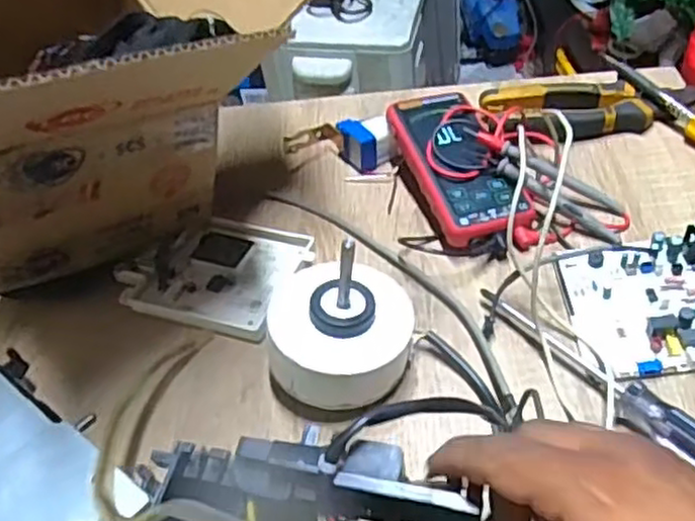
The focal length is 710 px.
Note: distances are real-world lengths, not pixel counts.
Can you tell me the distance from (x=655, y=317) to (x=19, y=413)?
0.39 metres

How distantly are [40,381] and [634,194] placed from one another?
1.517 ft

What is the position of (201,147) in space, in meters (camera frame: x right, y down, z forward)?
(-0.098, -0.078, 0.505)

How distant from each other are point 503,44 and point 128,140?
1.56 metres

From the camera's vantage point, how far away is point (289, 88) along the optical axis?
1.20 metres

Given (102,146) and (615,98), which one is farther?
(615,98)

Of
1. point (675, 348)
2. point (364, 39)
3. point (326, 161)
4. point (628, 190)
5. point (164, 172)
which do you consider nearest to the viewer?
point (675, 348)

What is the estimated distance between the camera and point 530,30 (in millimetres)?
1871

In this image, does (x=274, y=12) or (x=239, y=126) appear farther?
(x=239, y=126)

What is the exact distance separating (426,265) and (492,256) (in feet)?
0.17

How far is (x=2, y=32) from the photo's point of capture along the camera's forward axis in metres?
0.54

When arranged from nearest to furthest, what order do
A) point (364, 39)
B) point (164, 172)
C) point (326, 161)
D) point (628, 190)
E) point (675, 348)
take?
point (675, 348) → point (164, 172) → point (628, 190) → point (326, 161) → point (364, 39)

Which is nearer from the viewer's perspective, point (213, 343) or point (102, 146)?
point (102, 146)

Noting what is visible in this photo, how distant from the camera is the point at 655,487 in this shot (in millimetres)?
253

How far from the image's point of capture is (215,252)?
0.56 meters

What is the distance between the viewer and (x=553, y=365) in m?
0.46

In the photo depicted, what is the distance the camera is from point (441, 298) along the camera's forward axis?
1.679ft

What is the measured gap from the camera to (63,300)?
582 millimetres

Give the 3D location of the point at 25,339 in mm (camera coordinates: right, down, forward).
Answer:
(-225, 55, 549)

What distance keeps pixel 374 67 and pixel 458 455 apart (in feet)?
3.06

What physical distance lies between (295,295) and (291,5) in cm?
18.7

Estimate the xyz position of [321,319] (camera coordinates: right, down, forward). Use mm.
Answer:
(-14, 35, 438)

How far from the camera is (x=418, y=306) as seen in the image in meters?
0.51
